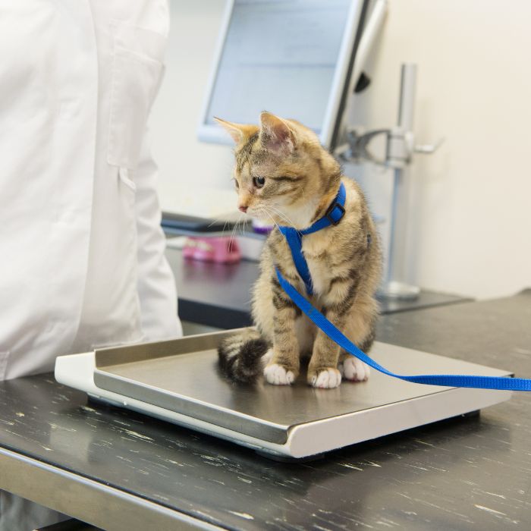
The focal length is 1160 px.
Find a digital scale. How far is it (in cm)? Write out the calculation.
Position in the image: (271, 406)
Opposite edges: (55, 375), (507, 398)
Apparent span = √((507 - 55)² + (398 - 375)²) = 453 px
True span ≈ 44.4 cm
Distance = focal length × true span / apparent span = 1160 × 44.4 / 453 = 113.7 cm
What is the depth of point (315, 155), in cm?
121.2
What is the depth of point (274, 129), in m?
1.182
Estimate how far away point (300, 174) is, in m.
1.194
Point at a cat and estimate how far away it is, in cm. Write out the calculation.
Position in the image: (328, 252)
Opposite edges: (289, 120), (316, 387)
Apparent span = √((316 - 289)² + (387 - 120)²) = 268 px
True span ≈ 28.0 cm
Distance = focal length × true span / apparent span = 1160 × 28.0 / 268 = 121.2 cm
